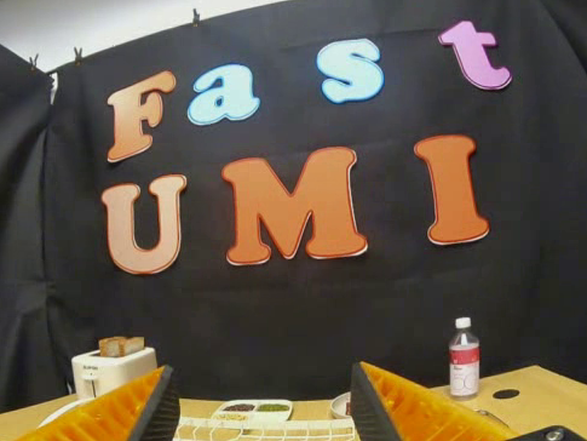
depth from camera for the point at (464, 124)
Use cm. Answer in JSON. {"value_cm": 91.7}
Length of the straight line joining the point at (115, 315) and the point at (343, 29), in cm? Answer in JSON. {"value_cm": 114.7}
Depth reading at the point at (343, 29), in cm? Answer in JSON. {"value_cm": 103.7}
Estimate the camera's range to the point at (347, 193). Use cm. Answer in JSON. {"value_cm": 94.1}
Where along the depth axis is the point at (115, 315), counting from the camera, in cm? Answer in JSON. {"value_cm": 99.4}
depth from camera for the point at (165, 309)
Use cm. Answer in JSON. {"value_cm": 97.1}
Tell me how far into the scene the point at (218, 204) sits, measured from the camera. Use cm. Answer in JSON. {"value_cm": 100.0}
